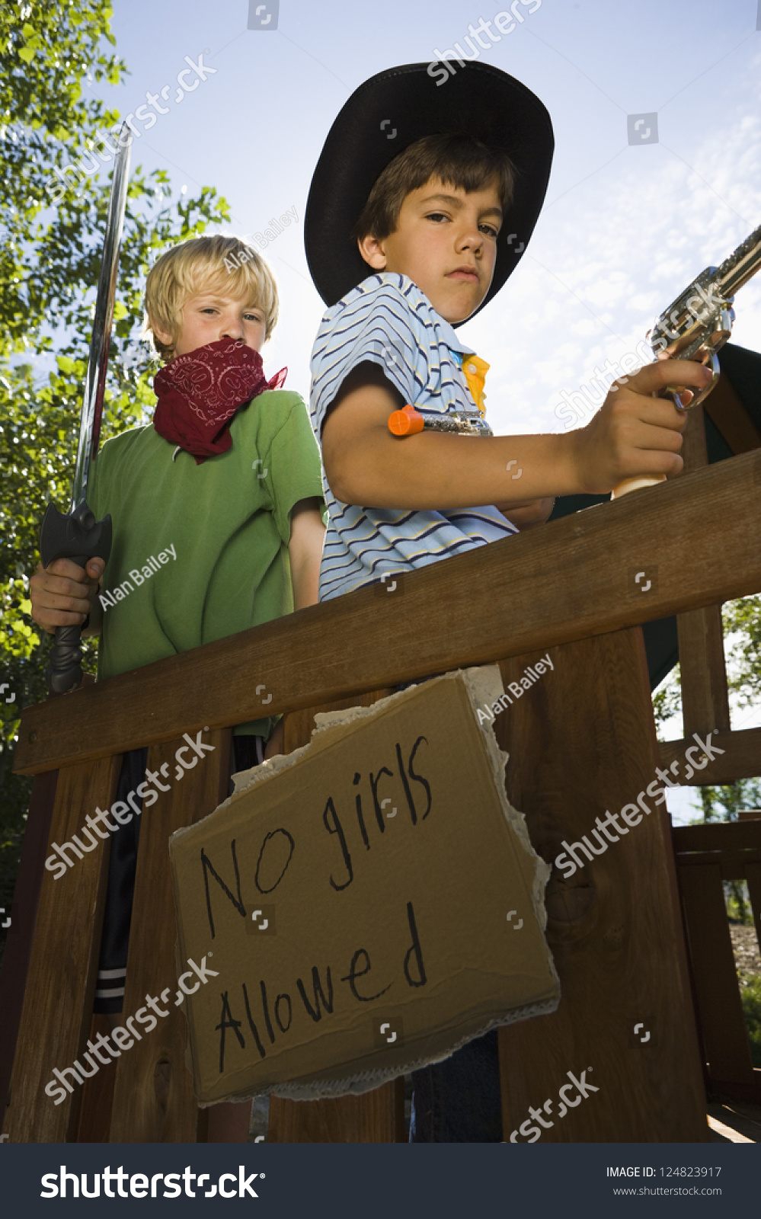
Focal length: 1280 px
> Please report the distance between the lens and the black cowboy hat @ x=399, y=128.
1.68 m
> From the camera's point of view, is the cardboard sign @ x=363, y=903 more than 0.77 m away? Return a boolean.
true
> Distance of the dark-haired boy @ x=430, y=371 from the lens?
1.44 m
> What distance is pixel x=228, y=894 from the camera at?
1.24 m
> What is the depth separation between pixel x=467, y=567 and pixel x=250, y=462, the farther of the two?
0.72 m
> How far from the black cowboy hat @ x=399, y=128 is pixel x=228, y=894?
1.02 m
